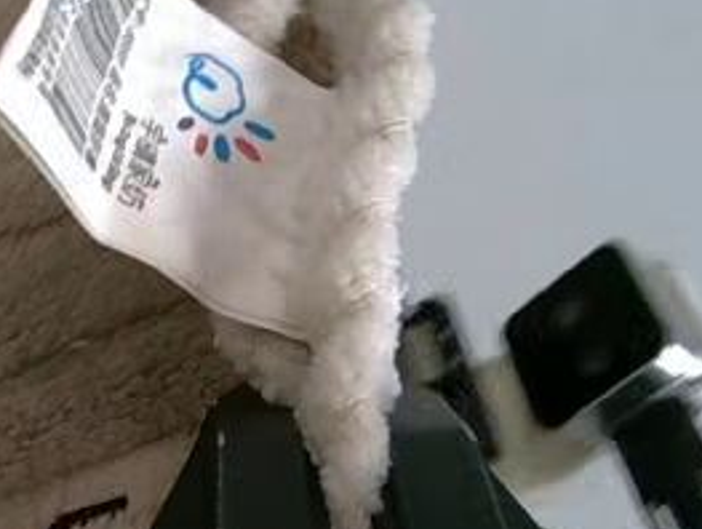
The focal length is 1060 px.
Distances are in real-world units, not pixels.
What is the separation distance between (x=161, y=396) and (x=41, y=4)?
0.04 metres

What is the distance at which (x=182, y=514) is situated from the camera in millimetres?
74

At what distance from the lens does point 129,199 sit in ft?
0.31

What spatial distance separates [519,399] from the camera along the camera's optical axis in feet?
0.91

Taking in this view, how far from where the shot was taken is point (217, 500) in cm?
7.3

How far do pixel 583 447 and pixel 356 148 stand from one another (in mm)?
184

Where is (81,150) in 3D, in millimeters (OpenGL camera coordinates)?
(-24, 10, -93)

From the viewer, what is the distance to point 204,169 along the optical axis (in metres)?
0.10

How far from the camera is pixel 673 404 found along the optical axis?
0.26 m

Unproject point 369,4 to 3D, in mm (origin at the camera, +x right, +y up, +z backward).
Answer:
(2, 27, -114)

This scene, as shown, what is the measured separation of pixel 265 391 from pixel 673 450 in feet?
0.62

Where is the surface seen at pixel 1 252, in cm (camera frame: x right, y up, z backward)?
(-3.9, 0.1, -11.3)

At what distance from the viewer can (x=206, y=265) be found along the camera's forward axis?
9.4cm

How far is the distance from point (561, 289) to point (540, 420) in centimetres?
3.4

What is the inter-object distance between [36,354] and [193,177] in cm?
2.9

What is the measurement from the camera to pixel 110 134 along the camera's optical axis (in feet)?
0.32

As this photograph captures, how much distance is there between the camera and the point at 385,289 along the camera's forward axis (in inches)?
3.40

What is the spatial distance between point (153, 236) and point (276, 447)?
2.6 cm
